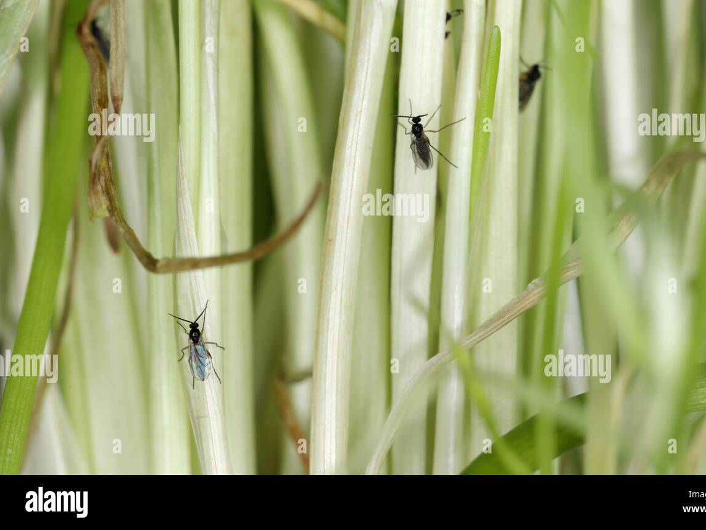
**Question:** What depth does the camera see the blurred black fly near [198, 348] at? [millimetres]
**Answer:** 35

